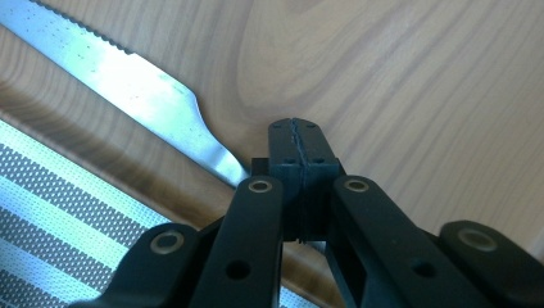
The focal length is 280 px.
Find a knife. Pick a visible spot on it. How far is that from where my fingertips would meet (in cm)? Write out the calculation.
Where the fingertips would meet: at (296, 158), depth ≈ 11.2 cm
Knife: at (140, 82), depth ≈ 10.5 cm
Forward = object depth - fingertip depth = 10.5 - 11.2 = -0.7 cm
Right of the fingertips ≈ -5.9 cm
Down from the fingertips ≈ -2.9 cm
Straight-line distance = √(forward² + right² + down²) = √((-0.7)² + (-5.9)² + (-2.9)²) = 6.6 cm
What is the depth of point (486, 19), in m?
0.110
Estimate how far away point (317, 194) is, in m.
0.079
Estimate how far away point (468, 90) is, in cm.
11.3
